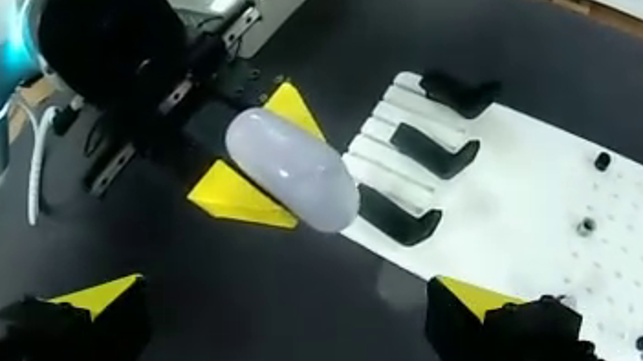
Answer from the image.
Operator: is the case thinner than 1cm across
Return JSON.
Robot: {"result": false}
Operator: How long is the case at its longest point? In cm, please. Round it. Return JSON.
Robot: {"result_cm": 5}
